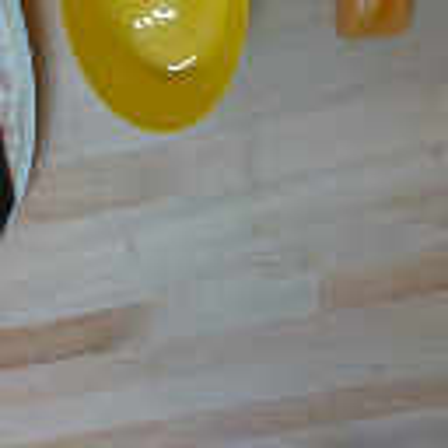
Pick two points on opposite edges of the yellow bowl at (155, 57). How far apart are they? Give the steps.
Real size ≈ 10.8 cm
Edge pixels: (78, 66), (236, 66)
Size in pixels = 236 - 78 = 158 px
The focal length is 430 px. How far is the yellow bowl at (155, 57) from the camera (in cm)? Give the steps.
Distance = focal length · real size / size in pixels = 430 · 10.8 / 158 = 29.4 cm
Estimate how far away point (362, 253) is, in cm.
38.1
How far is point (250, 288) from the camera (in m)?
0.394
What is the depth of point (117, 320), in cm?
40.6
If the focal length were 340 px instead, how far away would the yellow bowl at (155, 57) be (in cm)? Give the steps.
Distance = focal length · real size / size in pixels = 340 · 10.8 / 158 = 23.2 cm
